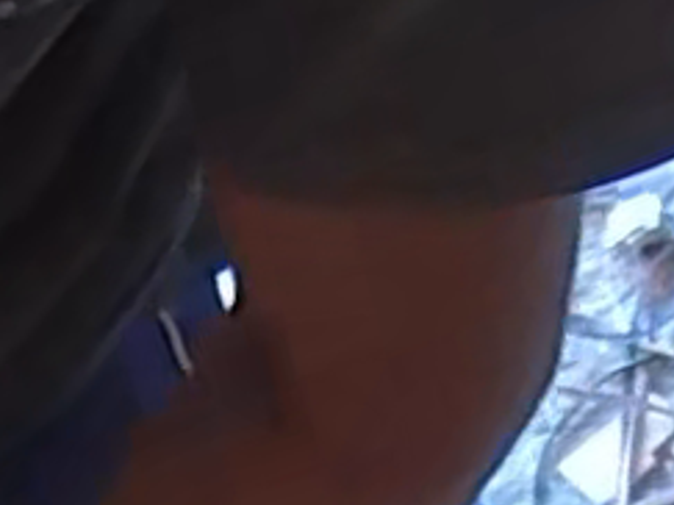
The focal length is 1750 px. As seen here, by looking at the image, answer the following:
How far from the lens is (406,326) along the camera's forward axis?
36.8 centimetres

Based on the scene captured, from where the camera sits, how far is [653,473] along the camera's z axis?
139.4cm

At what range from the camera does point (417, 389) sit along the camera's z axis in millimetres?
374

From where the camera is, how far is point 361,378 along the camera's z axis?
1.216 ft

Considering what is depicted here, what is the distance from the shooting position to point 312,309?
0.368m

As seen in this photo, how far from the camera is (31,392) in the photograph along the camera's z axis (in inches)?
16.42

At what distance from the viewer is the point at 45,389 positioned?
1.375 ft

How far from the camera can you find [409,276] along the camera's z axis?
361 millimetres
